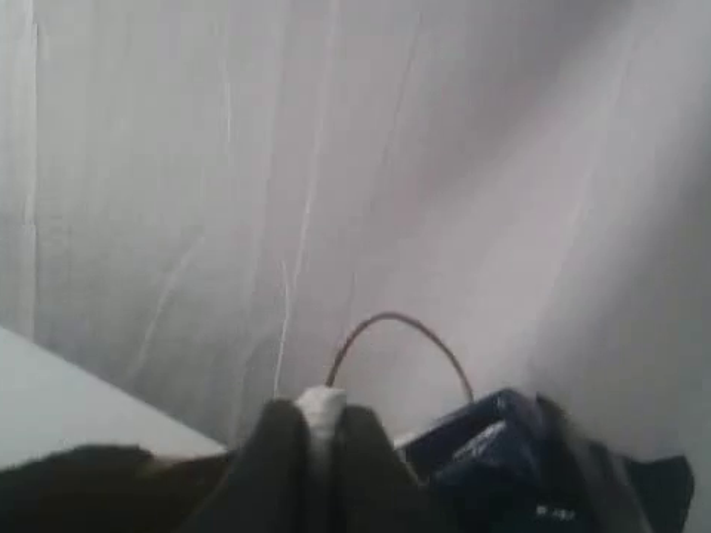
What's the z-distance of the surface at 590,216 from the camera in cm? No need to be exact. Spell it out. fifty centimetres
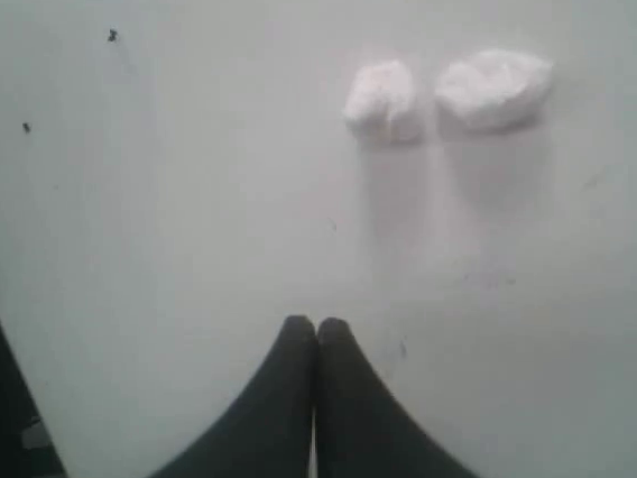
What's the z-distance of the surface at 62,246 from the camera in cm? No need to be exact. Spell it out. nineteen centimetres
